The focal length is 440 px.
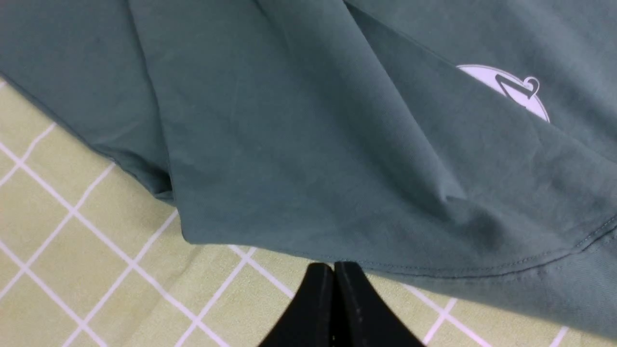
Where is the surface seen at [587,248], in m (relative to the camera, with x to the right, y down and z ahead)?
(0.136, 0.034, 0.222)

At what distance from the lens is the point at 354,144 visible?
0.800 ft

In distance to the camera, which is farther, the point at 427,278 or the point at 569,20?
the point at 569,20

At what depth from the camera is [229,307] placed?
23.2 cm

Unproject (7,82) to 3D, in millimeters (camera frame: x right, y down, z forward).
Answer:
(-196, -63, 277)

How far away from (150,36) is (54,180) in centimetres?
10.5

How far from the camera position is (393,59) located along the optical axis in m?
0.254

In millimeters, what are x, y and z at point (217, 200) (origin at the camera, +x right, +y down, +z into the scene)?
(-56, 11, 242)

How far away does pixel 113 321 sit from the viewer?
236 mm

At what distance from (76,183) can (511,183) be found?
0.245 metres

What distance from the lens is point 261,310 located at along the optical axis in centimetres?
23.0

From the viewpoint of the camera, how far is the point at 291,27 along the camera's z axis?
26.4 centimetres

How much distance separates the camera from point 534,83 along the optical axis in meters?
0.245

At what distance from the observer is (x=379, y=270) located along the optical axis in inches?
8.99

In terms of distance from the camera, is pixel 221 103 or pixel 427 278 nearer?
pixel 427 278

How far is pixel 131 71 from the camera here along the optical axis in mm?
271

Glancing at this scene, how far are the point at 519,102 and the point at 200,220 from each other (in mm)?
187

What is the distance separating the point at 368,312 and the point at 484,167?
172 mm

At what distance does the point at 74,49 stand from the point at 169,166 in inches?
4.16

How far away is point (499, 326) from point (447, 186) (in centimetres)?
7.4
